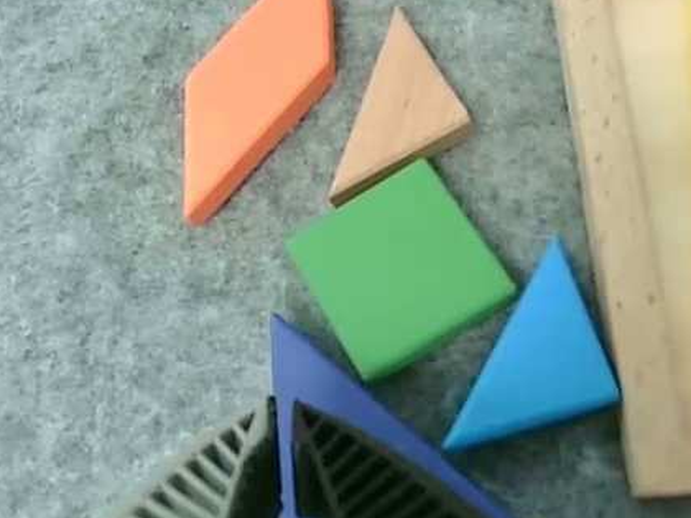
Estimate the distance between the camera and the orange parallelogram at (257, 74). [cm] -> 17.3 cm
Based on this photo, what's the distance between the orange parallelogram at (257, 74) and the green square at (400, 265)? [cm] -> 5.9 cm
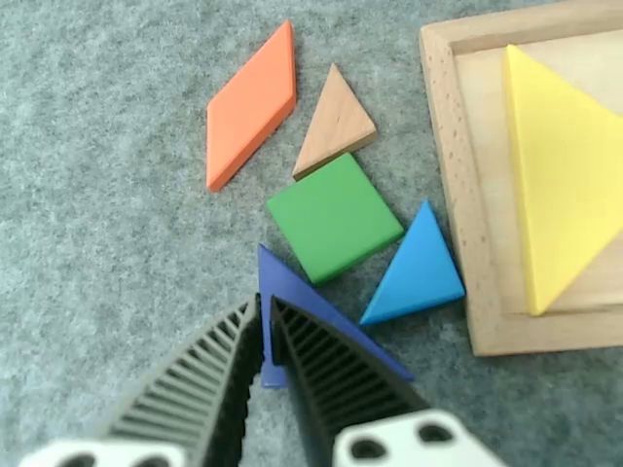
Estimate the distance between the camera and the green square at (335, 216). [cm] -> 14.9 cm
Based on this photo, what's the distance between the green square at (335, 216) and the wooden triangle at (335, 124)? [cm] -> 3.7 cm
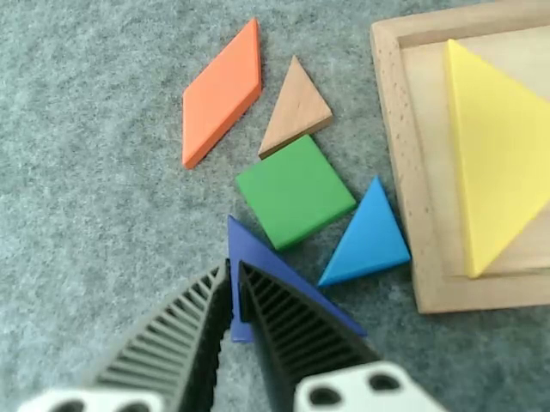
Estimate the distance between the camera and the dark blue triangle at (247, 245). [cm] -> 14.3 cm
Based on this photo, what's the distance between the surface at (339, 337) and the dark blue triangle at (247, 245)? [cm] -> 6.2 cm
